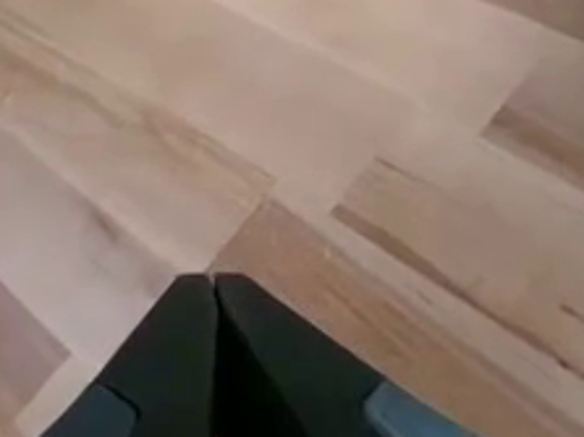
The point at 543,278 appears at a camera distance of 25.4 centimetres.
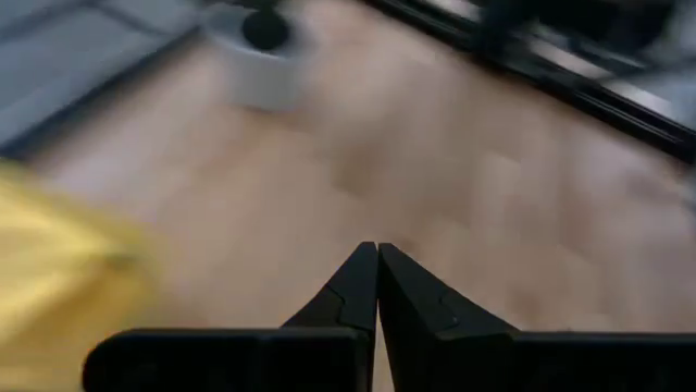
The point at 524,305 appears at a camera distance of 35.3 centimetres.
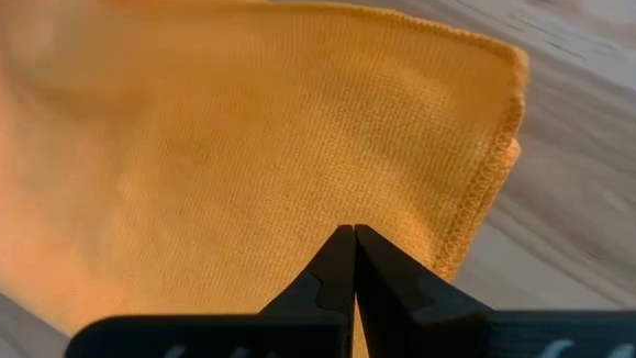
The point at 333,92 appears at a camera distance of 14.1 centimetres.
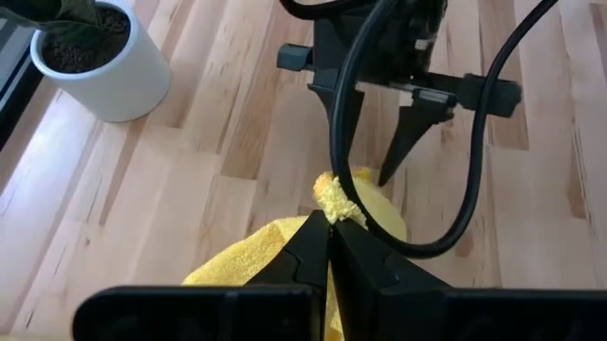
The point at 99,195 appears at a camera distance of 30.4 centimetres.
